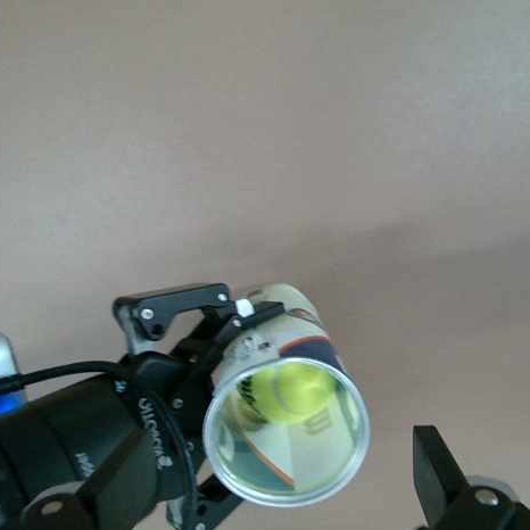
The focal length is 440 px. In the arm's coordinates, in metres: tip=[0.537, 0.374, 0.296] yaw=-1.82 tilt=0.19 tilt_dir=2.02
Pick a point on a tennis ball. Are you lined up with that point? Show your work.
Tennis ball: at (286, 392)
Spot straight below the gripper: (308, 364)
Gap right in the image ~ -0.012 m
Gap up in the image ~ -0.017 m
Image right, in the arm's axes = (cos(yaw), sin(yaw)) = (cos(-1.82), sin(-1.82)) = (-0.247, -0.969)
Image up, in the arm's axes = (-sin(yaw), cos(yaw)) = (0.969, -0.247)
Move = gap right * image right + gap up * image up = -0.012 * (-0.247, -0.969) + (-0.017) * (0.969, -0.247) = (-0.014, 0.016) m
New position = tip + move = (0.537, 0.374) + (-0.014, 0.016) = (0.523, 0.390) m
Distance to move = sqrt((-0.014)**2 + 0.016**2) = 0.021 m
Lined up (within 0.02 m)? 0.021 >= 0.02, so no
